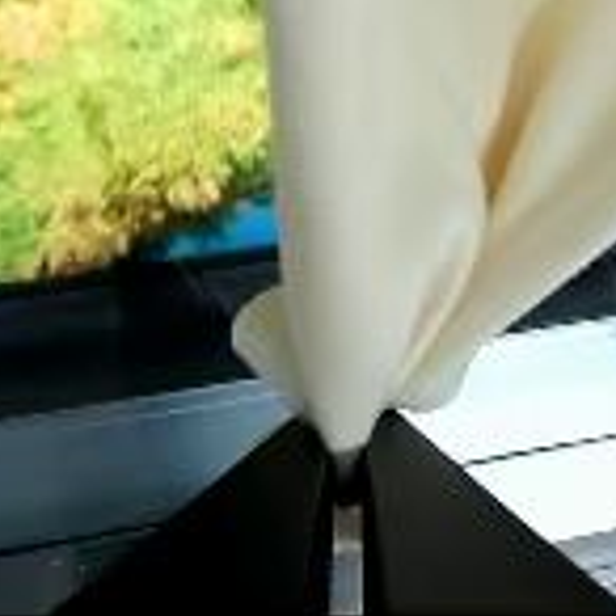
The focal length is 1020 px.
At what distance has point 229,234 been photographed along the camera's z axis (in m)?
0.249

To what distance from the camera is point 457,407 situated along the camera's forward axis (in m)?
0.272

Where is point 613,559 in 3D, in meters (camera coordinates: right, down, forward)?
(0.094, 0.077, 0.310)

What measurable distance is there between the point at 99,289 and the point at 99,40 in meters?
0.060

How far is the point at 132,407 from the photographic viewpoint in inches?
9.88

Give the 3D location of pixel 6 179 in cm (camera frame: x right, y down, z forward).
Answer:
(-6.9, -3.0, 23.4)

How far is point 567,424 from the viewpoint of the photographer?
11.08 inches

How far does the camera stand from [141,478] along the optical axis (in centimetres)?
25.9

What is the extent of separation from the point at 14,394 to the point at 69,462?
0.072 feet

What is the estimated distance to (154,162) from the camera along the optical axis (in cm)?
23.9

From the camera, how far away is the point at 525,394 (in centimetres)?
27.4

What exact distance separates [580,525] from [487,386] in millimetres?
62

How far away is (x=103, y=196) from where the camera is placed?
0.240 m

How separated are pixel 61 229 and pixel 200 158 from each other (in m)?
0.037

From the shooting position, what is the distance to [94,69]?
227 mm

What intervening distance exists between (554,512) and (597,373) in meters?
0.047

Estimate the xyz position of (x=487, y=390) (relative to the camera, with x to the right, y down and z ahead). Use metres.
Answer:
(0.048, 0.022, 0.272)

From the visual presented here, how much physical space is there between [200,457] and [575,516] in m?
0.115
